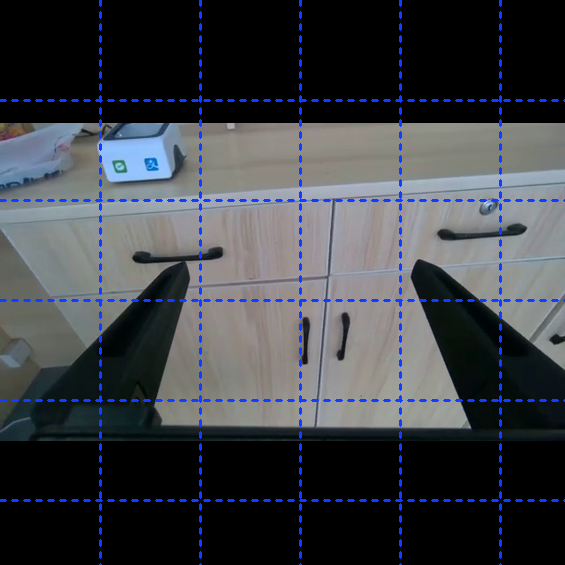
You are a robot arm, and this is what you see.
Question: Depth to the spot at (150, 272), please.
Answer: The spot at (150, 272) sits about 44.6cm away.

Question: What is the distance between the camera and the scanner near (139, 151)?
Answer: Looks like 39.6cm.

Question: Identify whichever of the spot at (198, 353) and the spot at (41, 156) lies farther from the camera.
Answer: I think the spot at (198, 353).

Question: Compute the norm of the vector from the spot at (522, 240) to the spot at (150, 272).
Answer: approx 62.2cm

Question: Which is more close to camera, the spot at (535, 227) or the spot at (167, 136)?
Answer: The spot at (167, 136), by the look of it.

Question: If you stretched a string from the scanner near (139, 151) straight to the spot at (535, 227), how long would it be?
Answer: Around 63.1cm, point to point.

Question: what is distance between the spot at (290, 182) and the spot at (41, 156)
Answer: Roughly 39.5cm in a straight line.

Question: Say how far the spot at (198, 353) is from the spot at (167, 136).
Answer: Looks like 40.3cm.

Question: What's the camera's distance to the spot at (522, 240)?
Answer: Around 49.7cm.

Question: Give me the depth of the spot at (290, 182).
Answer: Around 40.5cm.

